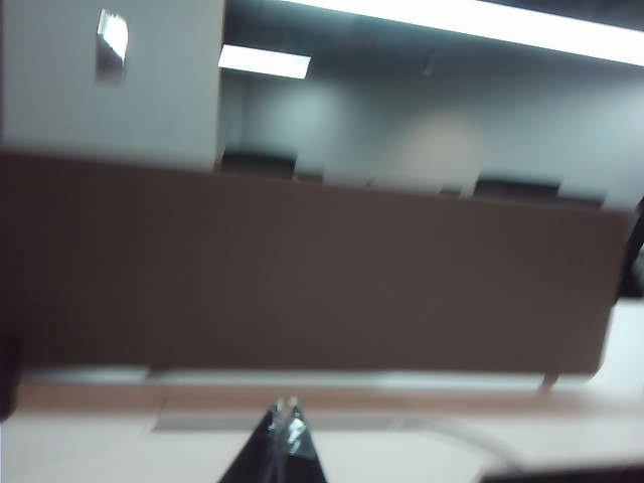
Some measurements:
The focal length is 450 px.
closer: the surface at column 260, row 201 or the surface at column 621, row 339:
surface at column 260, row 201
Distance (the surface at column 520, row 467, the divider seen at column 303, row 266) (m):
0.395
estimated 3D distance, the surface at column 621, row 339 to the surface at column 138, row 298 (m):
0.981
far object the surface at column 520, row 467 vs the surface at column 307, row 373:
surface at column 307, row 373
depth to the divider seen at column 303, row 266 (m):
0.703
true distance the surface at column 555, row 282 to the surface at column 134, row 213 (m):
0.672
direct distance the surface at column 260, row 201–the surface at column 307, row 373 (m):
0.297
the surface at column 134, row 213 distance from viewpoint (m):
0.653
